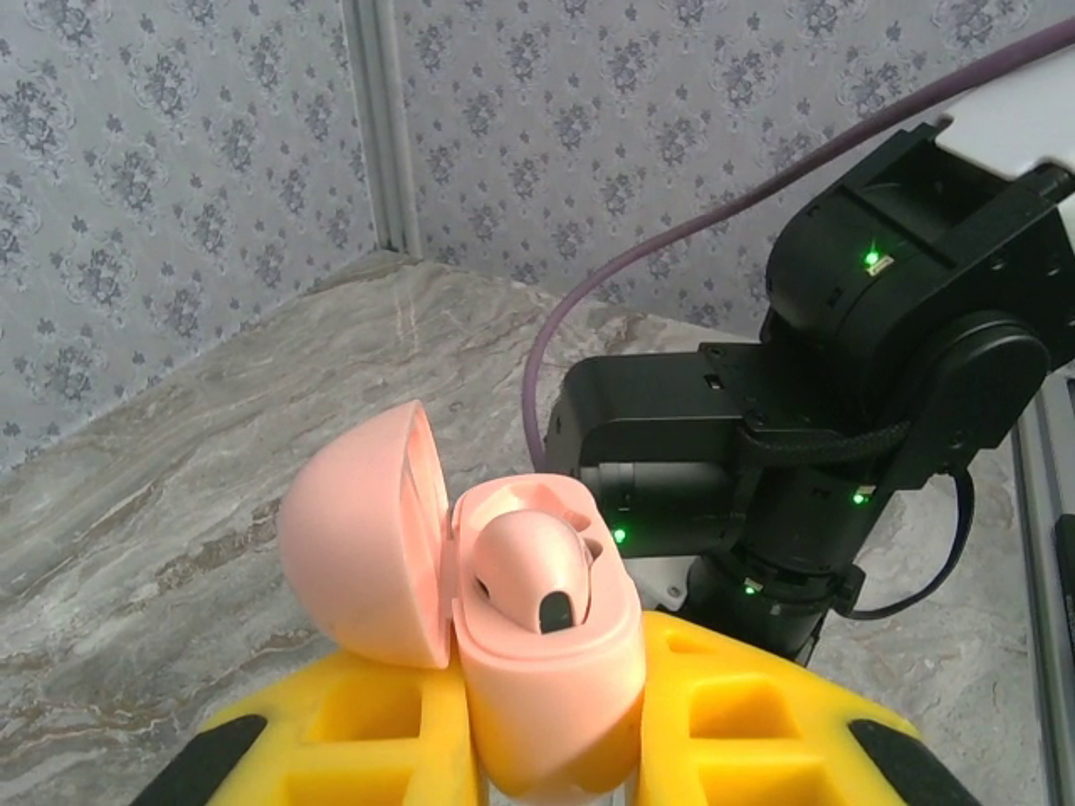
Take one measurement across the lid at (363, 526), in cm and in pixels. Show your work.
Physical span ≈ 2.6 cm
Opposite edges: (362, 426), (365, 656)
Span in pixels = √((365 - 362)² + (656 - 426)²) = 230 px
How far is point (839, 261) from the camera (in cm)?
20.0
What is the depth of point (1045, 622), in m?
0.41
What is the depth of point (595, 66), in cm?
66.4
